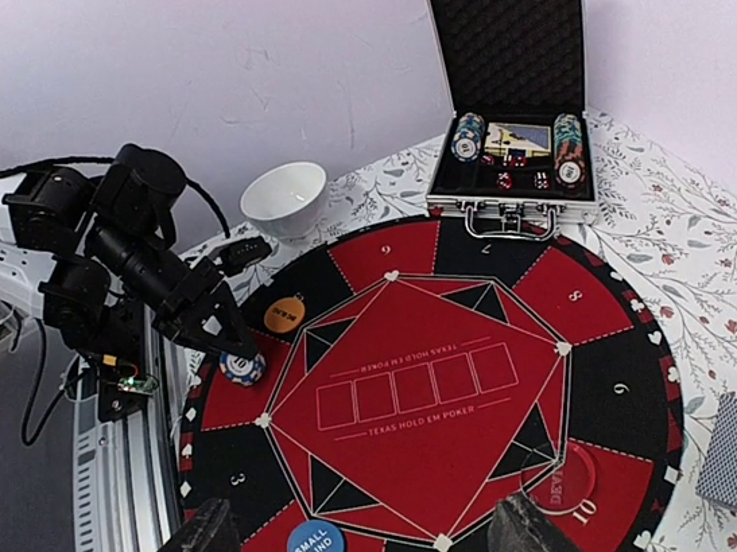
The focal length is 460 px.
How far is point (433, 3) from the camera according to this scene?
0.521 metres

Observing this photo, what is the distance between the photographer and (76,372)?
531 mm

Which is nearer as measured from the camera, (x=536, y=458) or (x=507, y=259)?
(x=536, y=458)

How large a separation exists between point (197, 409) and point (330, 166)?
1.462 ft

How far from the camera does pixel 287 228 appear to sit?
555 mm

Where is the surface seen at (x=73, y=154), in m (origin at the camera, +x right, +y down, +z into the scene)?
(-0.428, -0.180, 0.557)

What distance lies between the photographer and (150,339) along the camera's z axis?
0.535 m

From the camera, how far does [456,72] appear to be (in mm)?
601

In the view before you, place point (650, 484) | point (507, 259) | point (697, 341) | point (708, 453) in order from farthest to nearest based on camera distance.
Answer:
1. point (507, 259)
2. point (697, 341)
3. point (650, 484)
4. point (708, 453)

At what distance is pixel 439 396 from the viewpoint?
0.394m

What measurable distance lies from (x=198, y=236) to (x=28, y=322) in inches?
13.69

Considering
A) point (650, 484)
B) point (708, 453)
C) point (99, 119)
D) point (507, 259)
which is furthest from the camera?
point (99, 119)

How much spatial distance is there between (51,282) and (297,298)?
0.278 m

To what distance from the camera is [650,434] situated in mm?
314

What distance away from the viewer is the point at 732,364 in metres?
0.327

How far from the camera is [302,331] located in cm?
48.5

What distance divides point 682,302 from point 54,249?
1.996ft

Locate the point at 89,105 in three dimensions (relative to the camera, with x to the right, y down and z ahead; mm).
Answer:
(-387, -240, 529)

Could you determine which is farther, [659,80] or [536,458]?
[659,80]

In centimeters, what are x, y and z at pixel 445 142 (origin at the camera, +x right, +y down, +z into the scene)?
(10.7, -18.6, 61.3)

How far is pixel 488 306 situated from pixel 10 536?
0.621m

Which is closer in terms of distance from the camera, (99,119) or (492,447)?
(492,447)

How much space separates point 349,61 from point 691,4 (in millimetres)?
480
